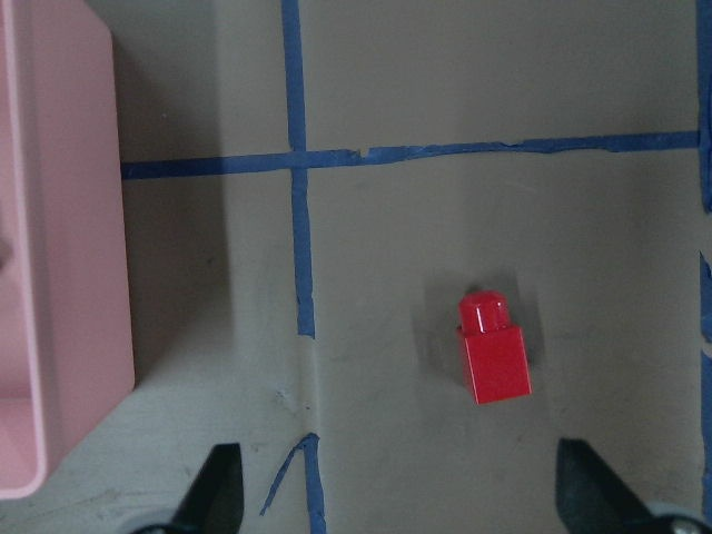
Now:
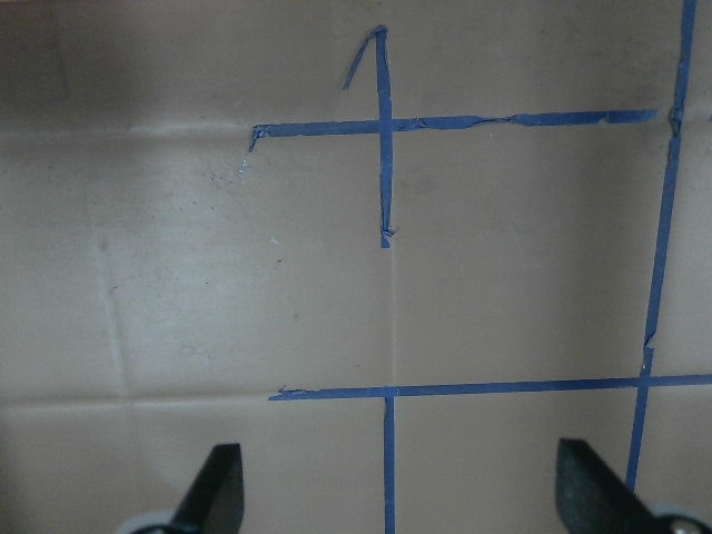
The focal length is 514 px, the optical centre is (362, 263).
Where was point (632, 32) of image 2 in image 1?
[638, 436]
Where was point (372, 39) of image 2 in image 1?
[301, 447]
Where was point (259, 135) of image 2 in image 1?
out of view
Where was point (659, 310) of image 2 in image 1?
out of view
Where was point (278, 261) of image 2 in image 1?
out of view
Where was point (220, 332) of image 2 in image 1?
out of view
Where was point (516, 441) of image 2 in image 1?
out of view
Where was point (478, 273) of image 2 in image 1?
out of view
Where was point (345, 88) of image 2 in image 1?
[268, 505]
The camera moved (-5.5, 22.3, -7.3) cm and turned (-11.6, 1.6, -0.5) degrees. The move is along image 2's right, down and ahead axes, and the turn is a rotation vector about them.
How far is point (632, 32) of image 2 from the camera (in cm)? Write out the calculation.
In image 1: (638, 436)
Lens distortion: small
Corrected for the turn = (638, 436) rotated by (11.6, -1.6, 0.5) degrees = (607, 327)
Parallax in y = 327 - 32 = 295 px
Pixels from centre = 327 - 263 = 64 px
Depth = (focal length × move down - pixels from centre × move ahead) / parallax = (514 × 22.3 - 64 × (-7.3)) / 295 = (11462.2 - (-467.2)) / 295 = 11929.4 / 295 = 40.4 cm
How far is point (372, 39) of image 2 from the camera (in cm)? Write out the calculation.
In image 1: (301, 447)
Lens distortion: small
Corrected for the turn = (301, 447) rotated by (11.6, -1.6, 0.5) degrees = (289, 336)
Parallax in y = 336 - 39 = 297 px
Pixels from centre = 336 - 263 = 73 px
Depth = (focal length × move down - pixels from centre × move ahead) / parallax = (514 × 22.3 - 73 × (-7.3)) / 297 = (11462.2 - (-532.9)) / 297 = 11995.1 / 297 = 40.4 cm
